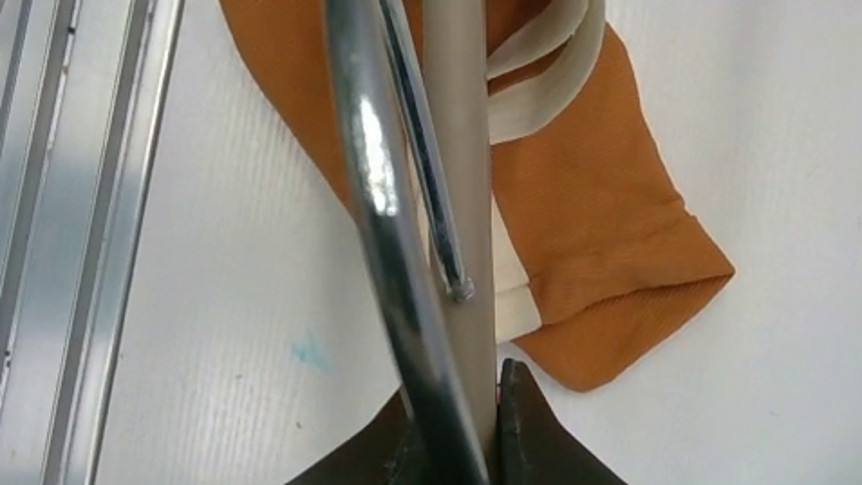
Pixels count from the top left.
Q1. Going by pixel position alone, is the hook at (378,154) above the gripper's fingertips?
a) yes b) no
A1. a

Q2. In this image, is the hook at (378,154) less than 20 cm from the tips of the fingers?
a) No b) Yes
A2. b

